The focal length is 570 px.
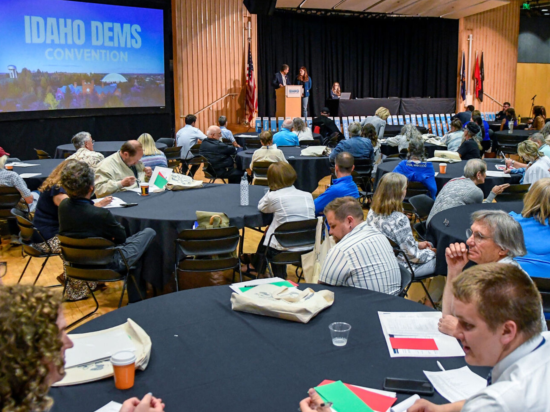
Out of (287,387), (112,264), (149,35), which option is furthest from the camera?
(149,35)

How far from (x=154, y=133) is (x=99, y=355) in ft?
39.0

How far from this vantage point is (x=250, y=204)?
202 inches

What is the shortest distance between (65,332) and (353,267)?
159cm

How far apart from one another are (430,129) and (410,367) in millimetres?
15394

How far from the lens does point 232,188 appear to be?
5862mm

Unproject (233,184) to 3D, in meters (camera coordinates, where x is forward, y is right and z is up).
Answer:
(6.72, -0.49, 0.26)

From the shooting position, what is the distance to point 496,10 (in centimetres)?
1839

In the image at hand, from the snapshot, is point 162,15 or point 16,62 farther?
point 162,15

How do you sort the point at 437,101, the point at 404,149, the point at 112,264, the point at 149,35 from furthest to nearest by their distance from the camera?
the point at 437,101 > the point at 149,35 > the point at 404,149 > the point at 112,264

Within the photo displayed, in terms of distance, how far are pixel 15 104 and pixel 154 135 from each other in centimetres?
349

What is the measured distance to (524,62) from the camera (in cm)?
2149

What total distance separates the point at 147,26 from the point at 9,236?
716 centimetres

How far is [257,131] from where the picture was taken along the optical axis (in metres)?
13.9

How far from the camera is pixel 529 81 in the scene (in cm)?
2155

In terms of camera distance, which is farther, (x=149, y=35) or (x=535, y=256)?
(x=149, y=35)

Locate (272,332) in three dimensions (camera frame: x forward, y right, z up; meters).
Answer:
(2.38, -0.01, -0.53)

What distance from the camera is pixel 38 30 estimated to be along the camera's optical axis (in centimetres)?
1088

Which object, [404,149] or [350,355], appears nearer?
[350,355]

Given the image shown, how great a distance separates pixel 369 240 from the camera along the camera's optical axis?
300cm

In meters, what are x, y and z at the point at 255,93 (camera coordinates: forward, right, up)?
(14.02, -0.47, 2.80)

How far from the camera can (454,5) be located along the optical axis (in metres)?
16.3

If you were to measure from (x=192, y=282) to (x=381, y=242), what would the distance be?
2.58m
